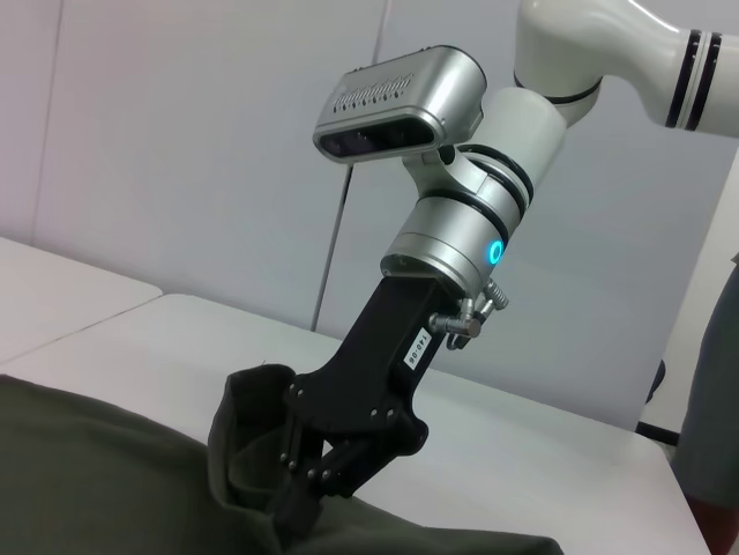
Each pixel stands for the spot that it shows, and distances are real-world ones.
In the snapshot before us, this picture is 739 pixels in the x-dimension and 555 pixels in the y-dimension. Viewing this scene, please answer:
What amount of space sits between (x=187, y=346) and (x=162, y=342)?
0.03 metres

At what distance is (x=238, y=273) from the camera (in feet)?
2.80

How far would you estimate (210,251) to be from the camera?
855 millimetres

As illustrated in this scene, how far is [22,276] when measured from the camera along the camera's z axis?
2.567 ft

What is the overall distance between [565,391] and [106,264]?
57.4 centimetres

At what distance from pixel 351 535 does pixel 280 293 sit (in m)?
0.46

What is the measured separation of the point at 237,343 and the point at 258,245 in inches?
5.74

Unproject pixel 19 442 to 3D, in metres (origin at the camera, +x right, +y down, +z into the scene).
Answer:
(-0.229, 0.107, 0.475)

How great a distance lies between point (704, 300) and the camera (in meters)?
2.06

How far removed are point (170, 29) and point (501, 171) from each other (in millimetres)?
544

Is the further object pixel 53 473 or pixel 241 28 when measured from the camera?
pixel 241 28

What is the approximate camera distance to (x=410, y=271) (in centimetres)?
39.0

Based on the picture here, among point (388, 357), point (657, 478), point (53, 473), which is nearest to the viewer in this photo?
point (388, 357)

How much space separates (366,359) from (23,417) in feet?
0.93

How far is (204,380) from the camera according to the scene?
63.8 cm

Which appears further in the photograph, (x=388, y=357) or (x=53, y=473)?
(x=53, y=473)

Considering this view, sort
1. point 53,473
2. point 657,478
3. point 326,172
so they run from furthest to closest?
point 326,172
point 657,478
point 53,473

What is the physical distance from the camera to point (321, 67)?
780 mm

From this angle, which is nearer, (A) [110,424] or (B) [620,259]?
(A) [110,424]

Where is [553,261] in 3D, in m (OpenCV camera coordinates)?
(0.212, -0.022, 0.779)

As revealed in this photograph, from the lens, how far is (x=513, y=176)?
40.7cm

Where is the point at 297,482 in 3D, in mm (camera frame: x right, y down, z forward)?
(-32, 101, 354)

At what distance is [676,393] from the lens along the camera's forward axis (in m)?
2.15
